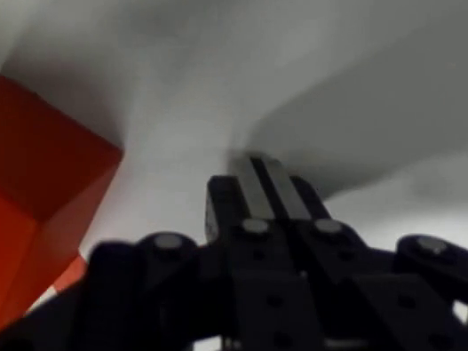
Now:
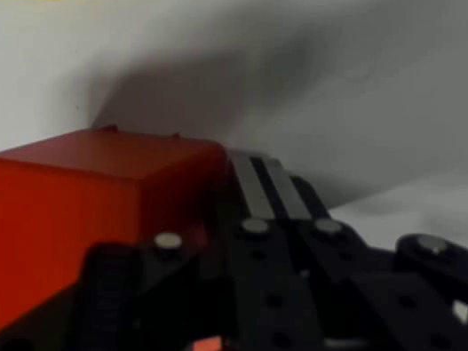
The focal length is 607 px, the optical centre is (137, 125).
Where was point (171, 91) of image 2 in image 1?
[27, 52]
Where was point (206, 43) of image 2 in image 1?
[55, 6]
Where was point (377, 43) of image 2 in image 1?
[205, 5]
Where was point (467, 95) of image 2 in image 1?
[282, 52]
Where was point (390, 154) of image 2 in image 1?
[221, 106]
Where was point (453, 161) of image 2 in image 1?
[273, 111]
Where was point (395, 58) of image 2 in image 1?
[221, 19]
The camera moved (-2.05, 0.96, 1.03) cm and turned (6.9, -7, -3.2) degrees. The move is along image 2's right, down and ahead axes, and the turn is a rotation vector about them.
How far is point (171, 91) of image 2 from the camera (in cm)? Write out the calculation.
In image 1: (27, 52)
Lens distortion: small
Without the rotation = (27, 52) rotated by (-6.9, 7, 3.2) degrees = (105, 122)
Shift in x = 105 - 171 = -66 px
Pixels from centre = 105 - 137 = -32 px
Depth = (focal length · move right - pixels from centre · move ahead) / shift = (607 · (-2.05) - (-32) · 1.03) / (-66) = (-1244.35 - (-32.96)) / (-66) = -1211.39 / (-66) = 18.4 cm
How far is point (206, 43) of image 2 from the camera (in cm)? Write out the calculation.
In image 1: (55, 6)
Lens distortion: small
Without the rotation = (55, 6) rotated by (-6.9, 7, 3.2) degrees = (135, 79)
Shift in x = 135 - 206 = -71 px
Pixels from centre = 135 - 137 = -2 px
Depth = (focal length · move right - pixels from centre · move ahead) / shift = (607 · (-2.05) - (-2) · 1.03) / (-71) = (-1244.35 - (-2.06)) / (-71) = -1242.29 / (-71) = 17.5 cm
